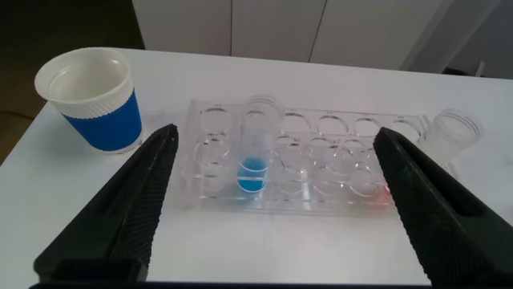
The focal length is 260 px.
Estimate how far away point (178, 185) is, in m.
0.275
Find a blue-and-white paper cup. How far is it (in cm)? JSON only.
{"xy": [84, 83], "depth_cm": 25.4}
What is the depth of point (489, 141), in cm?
34.3
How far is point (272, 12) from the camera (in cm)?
112.7
